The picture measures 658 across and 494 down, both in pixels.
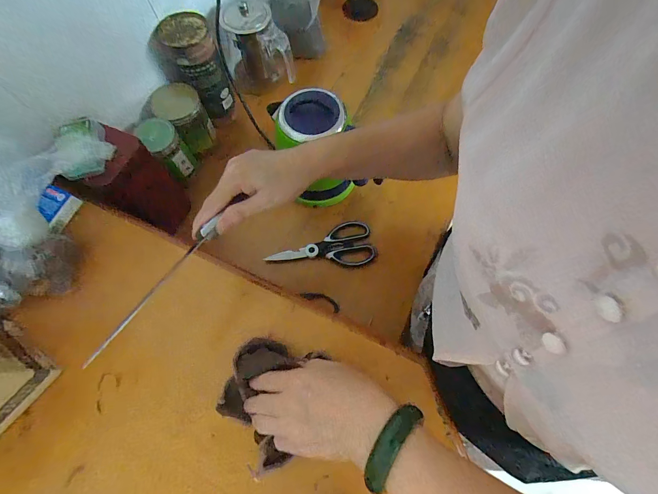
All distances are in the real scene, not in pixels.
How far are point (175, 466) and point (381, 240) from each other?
1.456 feet

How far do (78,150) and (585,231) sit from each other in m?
0.496

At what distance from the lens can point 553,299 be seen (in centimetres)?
17.5

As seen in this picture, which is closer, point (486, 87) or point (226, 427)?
point (486, 87)

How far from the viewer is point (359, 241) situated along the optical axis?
596mm

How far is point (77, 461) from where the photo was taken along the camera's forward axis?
0.336 m

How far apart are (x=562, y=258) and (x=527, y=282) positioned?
22 mm

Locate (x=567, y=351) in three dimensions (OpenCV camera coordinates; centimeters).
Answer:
(12.8, 5.6, 17.0)

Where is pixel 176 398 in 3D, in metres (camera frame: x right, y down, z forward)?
(-0.176, 0.176, 0.367)

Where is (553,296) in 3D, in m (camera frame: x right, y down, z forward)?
(0.124, 0.028, 0.176)

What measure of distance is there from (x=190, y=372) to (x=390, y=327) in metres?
0.307

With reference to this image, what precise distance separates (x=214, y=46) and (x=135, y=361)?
51.4cm

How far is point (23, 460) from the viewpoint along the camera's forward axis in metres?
0.344

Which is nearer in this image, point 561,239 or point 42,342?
point 561,239

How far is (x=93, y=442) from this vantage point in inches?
13.45

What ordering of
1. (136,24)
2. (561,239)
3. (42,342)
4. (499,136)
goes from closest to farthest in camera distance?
(561,239) < (499,136) < (42,342) < (136,24)

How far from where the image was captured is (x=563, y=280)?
17.4cm

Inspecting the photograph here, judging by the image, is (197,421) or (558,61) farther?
(197,421)

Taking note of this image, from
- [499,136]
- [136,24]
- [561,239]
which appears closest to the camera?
[561,239]

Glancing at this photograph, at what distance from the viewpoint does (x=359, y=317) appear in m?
0.538

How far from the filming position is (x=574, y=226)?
17.1cm

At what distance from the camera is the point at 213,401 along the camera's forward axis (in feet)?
1.207

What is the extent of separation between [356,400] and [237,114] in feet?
2.068
